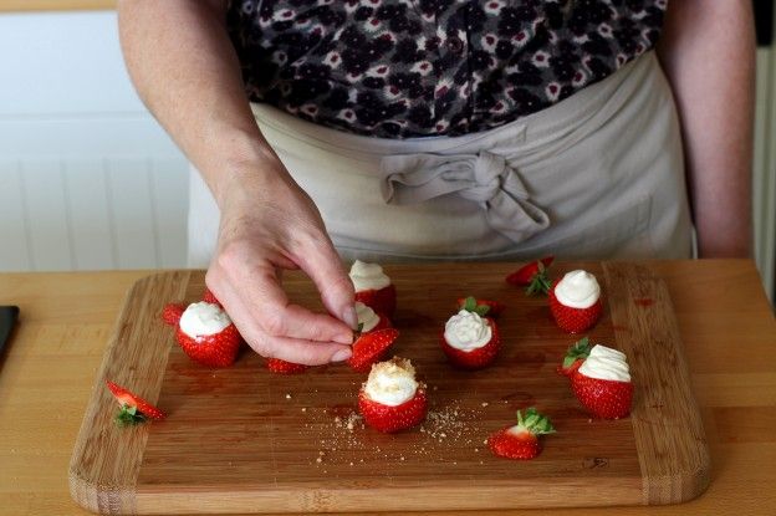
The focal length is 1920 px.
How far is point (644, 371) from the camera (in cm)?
126.2
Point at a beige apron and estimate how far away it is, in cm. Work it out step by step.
Position in the image: (495, 183)
Edges: (189, 209), (682, 168)
Apparent size = sqrt((682 - 189)^2 + (209 - 168)^2) = 495 px
Real size ≈ 37.4 cm
Distance from the camera = focal length * real size / apparent size = 1920 * 37.4 / 495 = 145.1 cm
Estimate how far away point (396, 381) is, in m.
1.201
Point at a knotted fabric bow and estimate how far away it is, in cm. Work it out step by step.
Position in the image: (465, 184)
Edges: (381, 163), (549, 218)
Apparent size = sqrt((549 - 381)^2 + (218 - 163)^2) = 177 px
Real size ≈ 13.2 cm
Distance from the camera = focal length * real size / apparent size = 1920 * 13.2 / 177 = 143.2 cm
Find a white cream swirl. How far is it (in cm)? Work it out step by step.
Position in the image: (606, 364)
Edges: (582, 362), (629, 369)
Apparent size = sqrt((629 - 582)^2 + (369 - 362)^2) = 48 px
Real size ≈ 3.0 cm
Distance from the camera = focal length * real size / apparent size = 1920 * 3.0 / 48 = 120.0 cm
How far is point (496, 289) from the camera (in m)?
1.358
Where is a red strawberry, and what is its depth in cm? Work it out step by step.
Position in the image: (393, 413)
Edges: (361, 413), (425, 410)
Apparent size = sqrt((425 - 361)^2 + (413 - 410)^2) = 64 px
Real size ≈ 4.0 cm
Distance from the camera = focal length * real size / apparent size = 1920 * 4.0 / 64 = 120.0 cm
